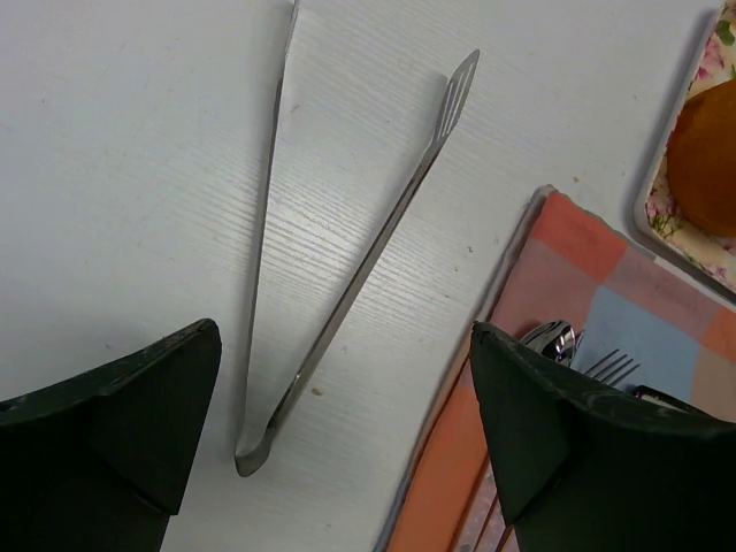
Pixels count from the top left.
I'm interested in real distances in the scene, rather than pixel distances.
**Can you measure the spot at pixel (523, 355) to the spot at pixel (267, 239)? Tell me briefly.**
Somewhere around 18.4 centimeters.

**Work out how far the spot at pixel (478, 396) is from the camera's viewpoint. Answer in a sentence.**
Its depth is about 13.8 centimeters.

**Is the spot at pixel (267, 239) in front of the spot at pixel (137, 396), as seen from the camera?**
No

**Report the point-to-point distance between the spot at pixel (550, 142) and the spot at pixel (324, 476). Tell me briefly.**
~26.7 centimeters

